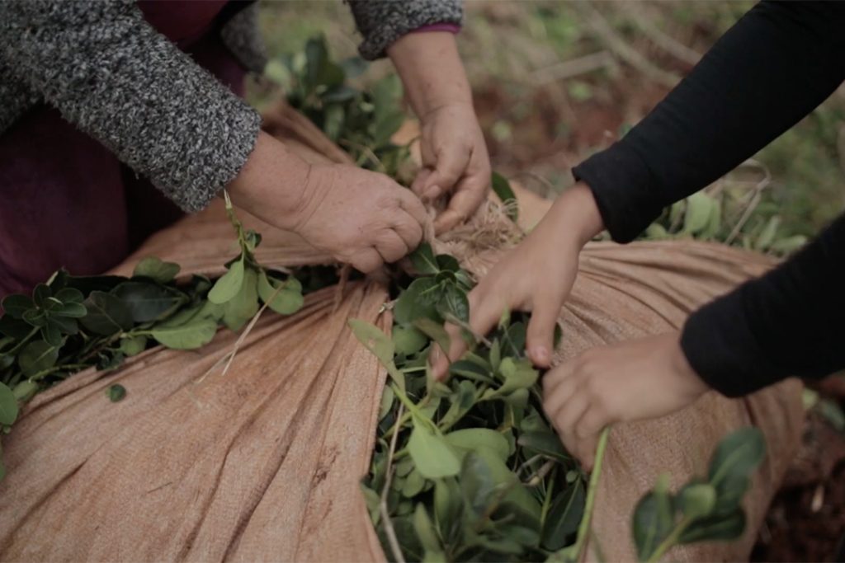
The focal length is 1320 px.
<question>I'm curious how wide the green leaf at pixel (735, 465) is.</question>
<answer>33 millimetres</answer>
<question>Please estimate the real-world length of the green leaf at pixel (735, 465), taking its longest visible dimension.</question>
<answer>70 millimetres</answer>
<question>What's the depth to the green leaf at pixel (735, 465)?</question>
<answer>1019 millimetres</answer>
